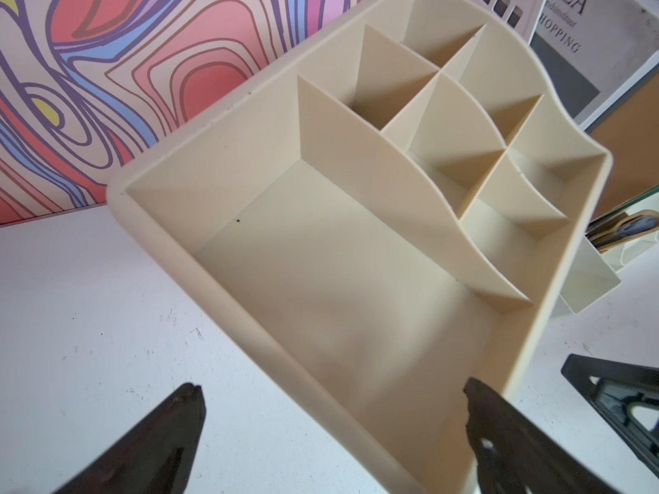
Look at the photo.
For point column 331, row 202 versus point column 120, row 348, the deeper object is point column 120, row 348.
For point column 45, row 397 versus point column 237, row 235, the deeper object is point column 45, row 397.
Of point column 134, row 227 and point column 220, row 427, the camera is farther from point column 220, row 427.
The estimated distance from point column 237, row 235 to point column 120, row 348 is 30 cm.
